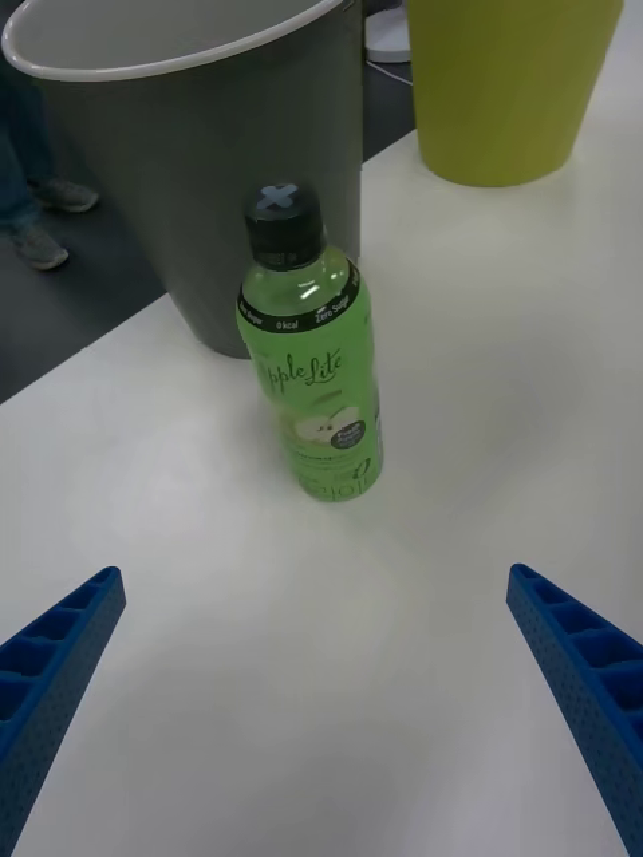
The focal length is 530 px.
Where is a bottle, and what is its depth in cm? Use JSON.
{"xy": [312, 390], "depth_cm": 25.1}
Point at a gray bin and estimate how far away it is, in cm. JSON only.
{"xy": [188, 176], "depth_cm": 28.8}
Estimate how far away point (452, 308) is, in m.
0.435
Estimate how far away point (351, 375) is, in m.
0.251
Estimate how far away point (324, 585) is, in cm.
32.3
